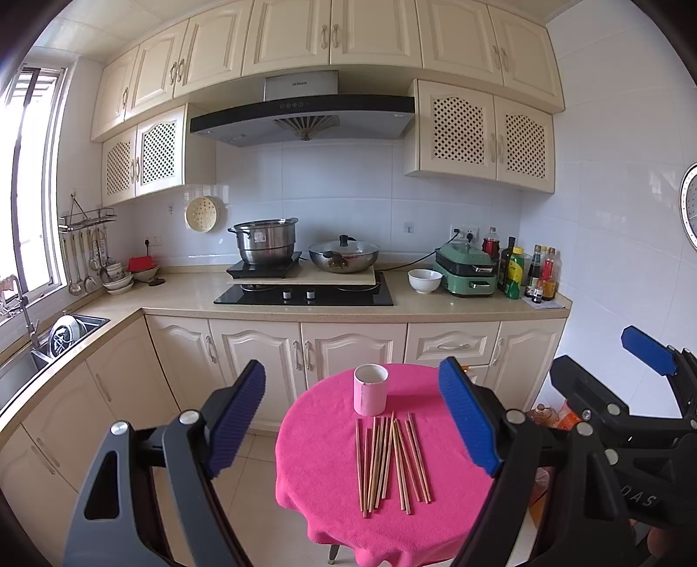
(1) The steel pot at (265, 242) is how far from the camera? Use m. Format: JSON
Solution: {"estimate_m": 1.10}
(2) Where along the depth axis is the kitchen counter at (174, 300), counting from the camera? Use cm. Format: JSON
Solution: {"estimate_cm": 109}
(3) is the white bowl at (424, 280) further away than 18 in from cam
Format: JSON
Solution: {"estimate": true}
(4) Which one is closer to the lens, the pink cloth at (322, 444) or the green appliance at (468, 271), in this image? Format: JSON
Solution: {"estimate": "pink cloth"}
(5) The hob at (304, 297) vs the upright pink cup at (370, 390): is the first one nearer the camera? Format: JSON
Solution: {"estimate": false}
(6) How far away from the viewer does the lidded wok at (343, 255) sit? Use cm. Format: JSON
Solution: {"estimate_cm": 107}
